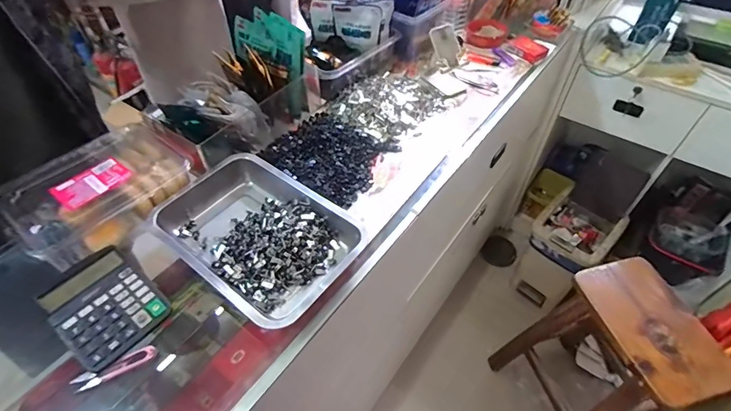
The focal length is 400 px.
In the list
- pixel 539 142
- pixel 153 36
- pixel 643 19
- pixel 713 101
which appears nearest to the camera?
pixel 153 36

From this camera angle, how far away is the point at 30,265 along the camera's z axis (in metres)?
0.643

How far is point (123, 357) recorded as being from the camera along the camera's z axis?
1.687 feet

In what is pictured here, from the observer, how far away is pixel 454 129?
0.828 m

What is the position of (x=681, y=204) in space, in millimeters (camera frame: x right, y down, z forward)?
(1153, -3, 1460)

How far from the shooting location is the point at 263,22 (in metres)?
0.762

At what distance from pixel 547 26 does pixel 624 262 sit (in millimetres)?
625

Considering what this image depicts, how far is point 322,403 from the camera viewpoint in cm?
76.1

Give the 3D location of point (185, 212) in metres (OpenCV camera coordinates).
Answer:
(-0.300, 0.012, 0.668)

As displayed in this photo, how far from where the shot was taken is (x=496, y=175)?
3.646 ft

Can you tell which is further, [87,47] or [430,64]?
[87,47]

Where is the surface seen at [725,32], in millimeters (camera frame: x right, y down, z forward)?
(1016, -488, 1129)

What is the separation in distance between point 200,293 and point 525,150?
112.8 cm

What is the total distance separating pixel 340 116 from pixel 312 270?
0.369 meters

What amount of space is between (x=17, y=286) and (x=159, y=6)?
613mm

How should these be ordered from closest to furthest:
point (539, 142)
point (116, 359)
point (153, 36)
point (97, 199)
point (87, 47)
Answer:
point (116, 359) < point (97, 199) < point (153, 36) < point (539, 142) < point (87, 47)

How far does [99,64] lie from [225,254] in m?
2.260

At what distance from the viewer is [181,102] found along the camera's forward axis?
0.729 meters

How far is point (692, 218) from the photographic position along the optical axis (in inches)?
57.35

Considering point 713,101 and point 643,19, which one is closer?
point 713,101

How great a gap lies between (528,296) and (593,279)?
0.605m

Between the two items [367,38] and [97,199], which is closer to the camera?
[97,199]

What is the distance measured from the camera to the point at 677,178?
1.434 m
